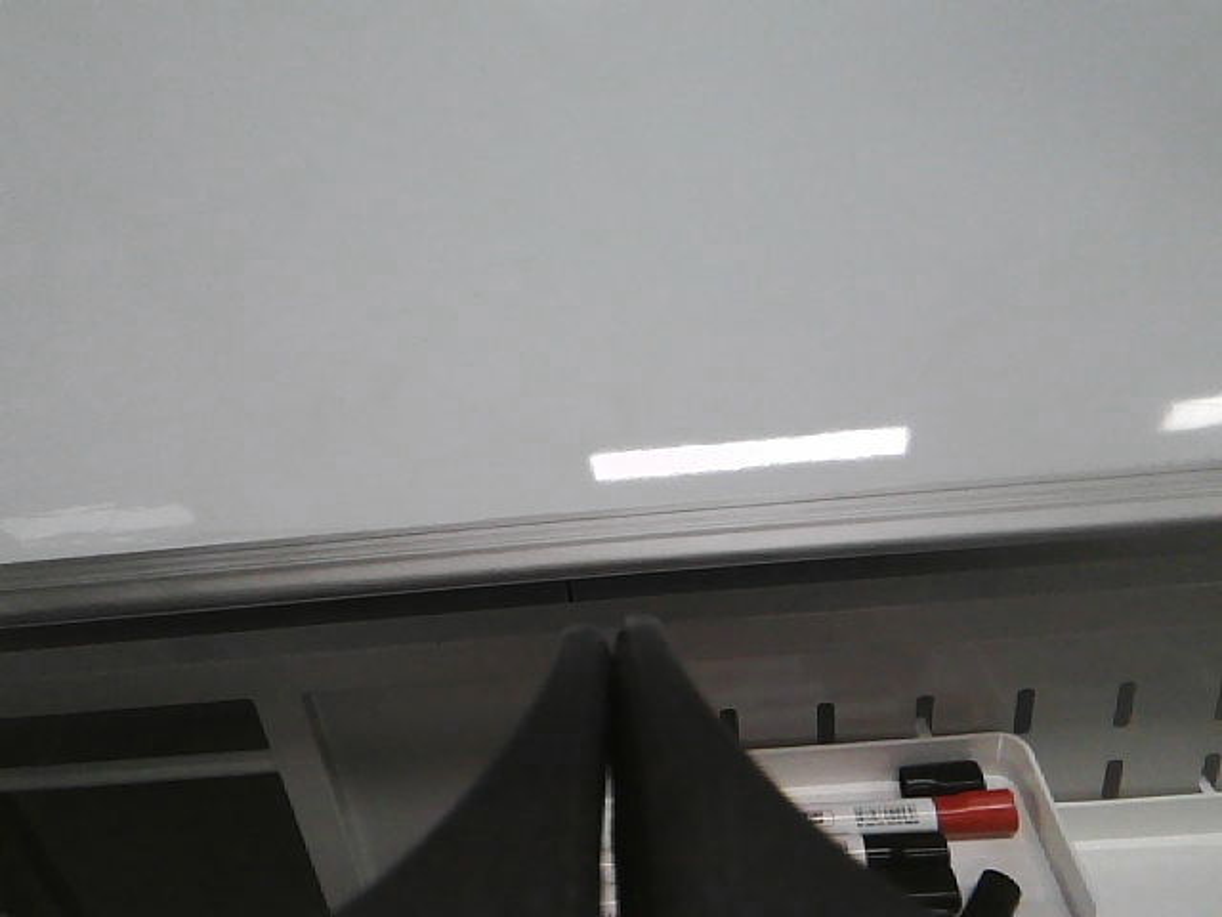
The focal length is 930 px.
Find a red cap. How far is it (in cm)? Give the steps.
Location: (978, 812)
Opposite edges: (937, 817), (1017, 811)
Apparent size = sqrt((1017 - 937)**2 + (817 - 811)**2) = 80 px
Physical size ~ 3.1 cm
Distance from the camera = focal length * physical size / apparent size = 930 * 3.1 / 80 = 36.0 cm
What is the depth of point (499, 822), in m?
0.07
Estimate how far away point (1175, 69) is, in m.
0.31
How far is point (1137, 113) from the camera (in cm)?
30.8
